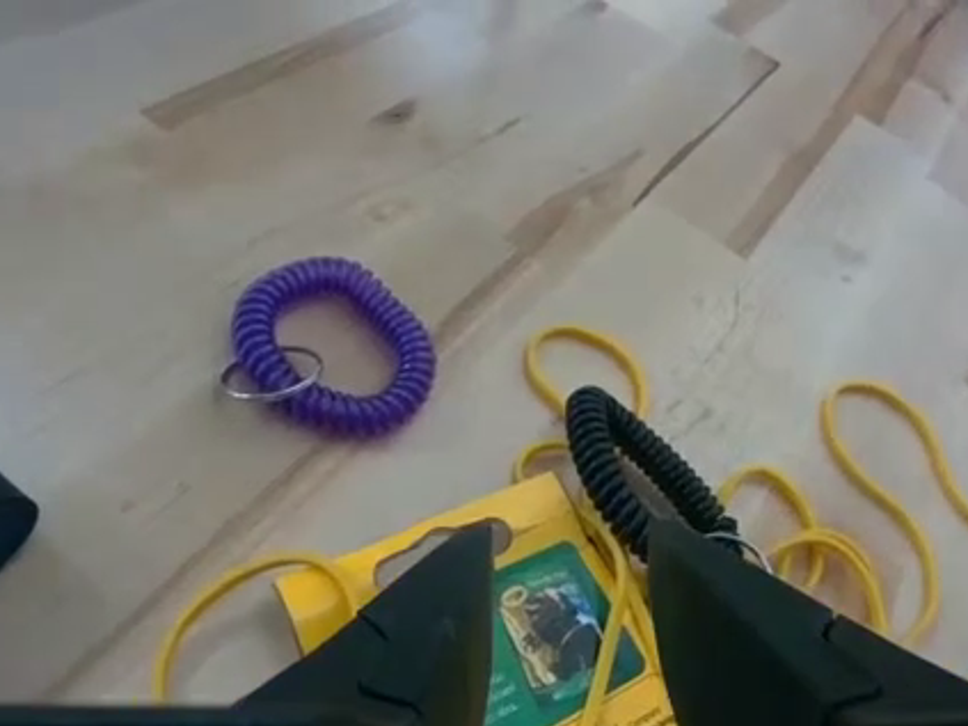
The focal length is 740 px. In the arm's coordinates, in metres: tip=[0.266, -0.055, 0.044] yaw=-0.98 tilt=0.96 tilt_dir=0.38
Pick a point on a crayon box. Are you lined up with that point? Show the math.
Crayon box: at (538, 630)
Spot straight below the gripper: (474, 661)
Offset right in the image ~ 0.011 m
Offset up in the image ~ 0.004 m
Image right, in the arm's axes = (cos(yaw), sin(yaw)) = (cos(-0.98), sin(-0.98)) = (0.557, -0.830)
Image up, in the arm's axes = (-sin(yaw), cos(yaw)) = (0.830, 0.557)
Move = offset right * image right + offset up * image up = 0.011 * (0.557, -0.830) + 0.004 * (0.830, 0.557) = (0.009, -0.007) m
Target = tip + move = (0.266, -0.055) + (0.009, -0.007) = (0.275, -0.062) m
Length of the move = sqrt(0.009**2 + (-0.007)**2) = 0.011 m
Lined up (within 0.02 m)? 0.011 < 0.02, so yes
